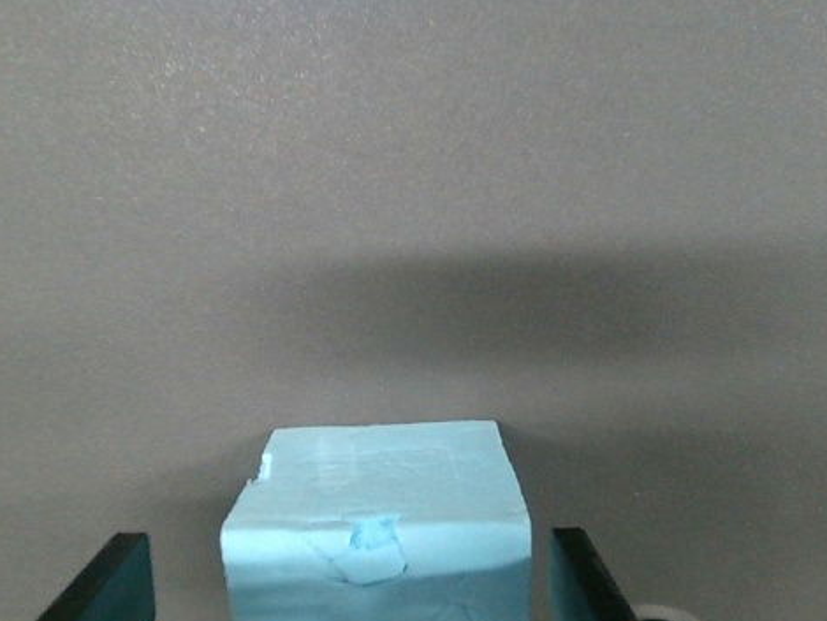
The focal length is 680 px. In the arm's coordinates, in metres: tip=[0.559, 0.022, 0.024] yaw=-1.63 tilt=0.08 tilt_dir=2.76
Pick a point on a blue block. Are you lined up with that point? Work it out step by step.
Blue block: pixel (375, 590)
Where the gripper would land: (353, 574)
Offset right in the picture: about 0.007 m
Offset up in the picture: about 0.014 m (as if seen from straight overhead; perspective puts the point's pixel below the landing spot)
Picture right, in the arm's axes = (cos(yaw), sin(yaw)) = (cos(-1.63), sin(-1.63)) = (-0.059, -0.998)
Picture up, in the arm's axes = (-sin(yaw), cos(yaw)) = (0.998, -0.059)
Move = offset right * picture right + offset up * picture up = 0.007 * (-0.059, -0.998) + 0.014 * (0.998, -0.059) = (0.014, -0.008) m
Target = tip + move = (0.559, 0.022) + (0.014, -0.008) = (0.573, 0.014) m
Length of the move = sqrt(0.014^2 + (-0.008)^2) = 0.016 m
Lined up (within 0.02 m)? 0.016 < 0.02, so yes
